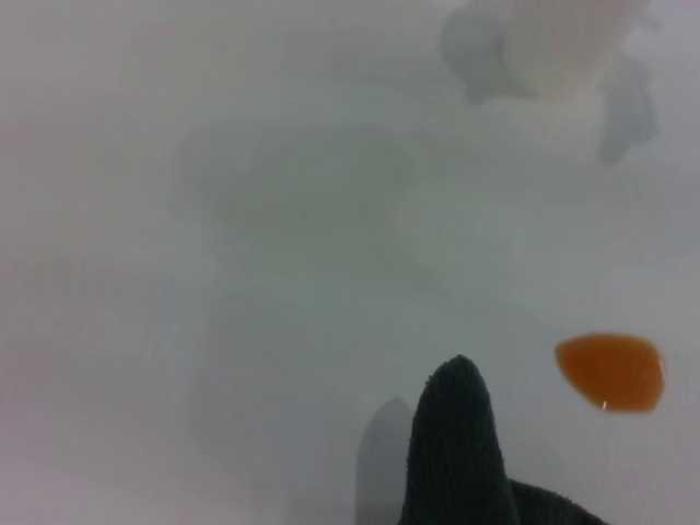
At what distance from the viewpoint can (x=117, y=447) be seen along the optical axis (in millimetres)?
237

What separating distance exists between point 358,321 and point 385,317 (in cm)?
1.1

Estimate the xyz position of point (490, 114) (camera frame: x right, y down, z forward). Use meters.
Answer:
(0.072, -0.074, 0.328)

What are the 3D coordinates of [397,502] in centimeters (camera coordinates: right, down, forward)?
(1.9, 8.2, 23.2)

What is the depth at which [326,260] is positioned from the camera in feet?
0.92

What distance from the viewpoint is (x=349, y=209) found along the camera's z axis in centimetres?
29.5

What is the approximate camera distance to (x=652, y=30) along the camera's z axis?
0.36 meters

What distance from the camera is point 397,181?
30.4 centimetres

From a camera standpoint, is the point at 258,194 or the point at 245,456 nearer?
the point at 245,456

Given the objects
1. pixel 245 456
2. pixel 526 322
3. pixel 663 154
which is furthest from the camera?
pixel 663 154

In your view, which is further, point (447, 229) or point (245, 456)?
point (447, 229)

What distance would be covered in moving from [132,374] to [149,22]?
0.637 ft

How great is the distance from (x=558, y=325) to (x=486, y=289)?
0.104 feet

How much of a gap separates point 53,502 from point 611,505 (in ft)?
0.63

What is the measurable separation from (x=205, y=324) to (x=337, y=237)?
0.07m

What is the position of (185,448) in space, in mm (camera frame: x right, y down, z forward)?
(-56, 65, 238)

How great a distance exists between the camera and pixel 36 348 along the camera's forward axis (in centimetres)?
25.5

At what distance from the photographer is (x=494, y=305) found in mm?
274

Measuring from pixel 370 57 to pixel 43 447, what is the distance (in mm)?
234

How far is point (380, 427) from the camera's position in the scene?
0.24 metres

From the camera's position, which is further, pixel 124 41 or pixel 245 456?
pixel 124 41

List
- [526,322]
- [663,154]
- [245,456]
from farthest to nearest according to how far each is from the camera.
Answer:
[663,154], [526,322], [245,456]

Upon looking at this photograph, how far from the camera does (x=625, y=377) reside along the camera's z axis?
0.26 metres
